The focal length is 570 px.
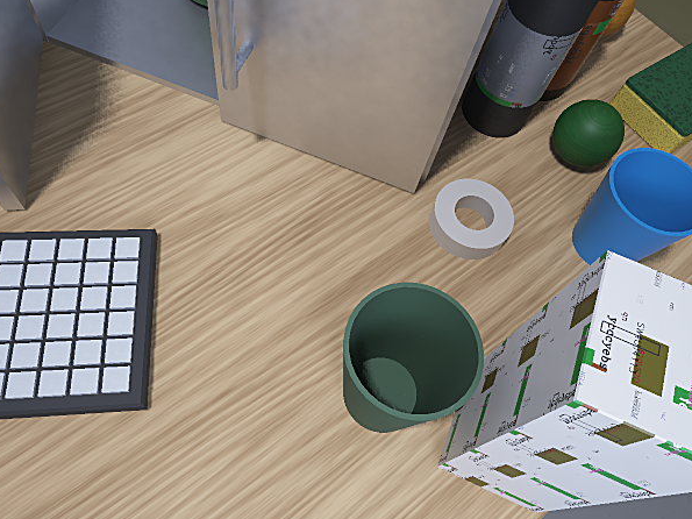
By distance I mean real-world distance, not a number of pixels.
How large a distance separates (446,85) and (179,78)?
0.812ft

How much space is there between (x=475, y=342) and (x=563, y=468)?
0.246 ft

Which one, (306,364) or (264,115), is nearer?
(306,364)

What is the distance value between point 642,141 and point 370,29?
0.320 metres

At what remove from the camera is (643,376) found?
0.715ft

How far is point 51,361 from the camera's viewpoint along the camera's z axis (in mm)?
366

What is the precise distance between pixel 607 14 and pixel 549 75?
69 millimetres

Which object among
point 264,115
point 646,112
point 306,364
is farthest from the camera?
point 646,112

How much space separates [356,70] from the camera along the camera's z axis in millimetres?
383

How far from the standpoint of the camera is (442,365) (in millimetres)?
358

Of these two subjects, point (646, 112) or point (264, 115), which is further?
point (646, 112)

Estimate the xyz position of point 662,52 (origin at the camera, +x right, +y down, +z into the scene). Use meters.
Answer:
(0.326, -0.213, 0.593)

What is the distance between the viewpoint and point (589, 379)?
215mm

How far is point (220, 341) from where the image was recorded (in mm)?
402

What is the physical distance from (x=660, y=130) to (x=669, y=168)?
0.107 m

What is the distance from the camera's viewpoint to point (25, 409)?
354 millimetres

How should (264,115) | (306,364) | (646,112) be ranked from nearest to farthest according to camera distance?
(306,364) → (264,115) → (646,112)

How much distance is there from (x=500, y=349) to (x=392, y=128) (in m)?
0.176

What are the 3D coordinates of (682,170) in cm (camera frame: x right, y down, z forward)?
(24.7, -6.5, 42.3)

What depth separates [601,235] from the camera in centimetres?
43.1

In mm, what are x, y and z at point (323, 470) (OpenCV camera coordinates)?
(-14, 137, 372)

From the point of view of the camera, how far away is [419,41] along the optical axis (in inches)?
13.61
